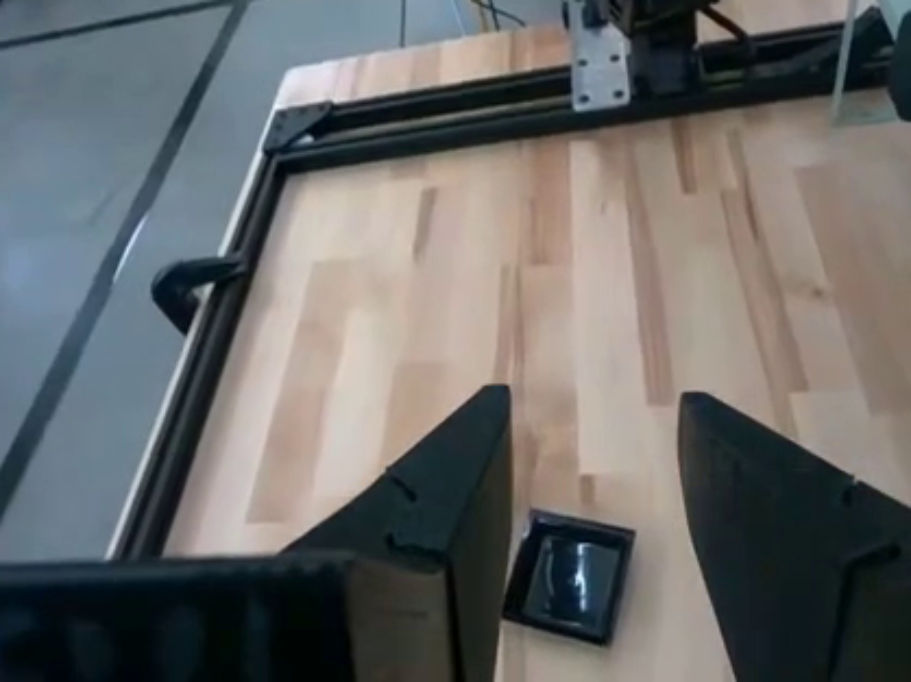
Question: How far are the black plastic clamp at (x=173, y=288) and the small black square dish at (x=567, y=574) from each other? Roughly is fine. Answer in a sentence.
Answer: It comes to 16 inches.

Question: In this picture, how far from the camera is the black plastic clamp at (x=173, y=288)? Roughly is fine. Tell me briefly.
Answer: Roughly 22 inches from the viewpoint.

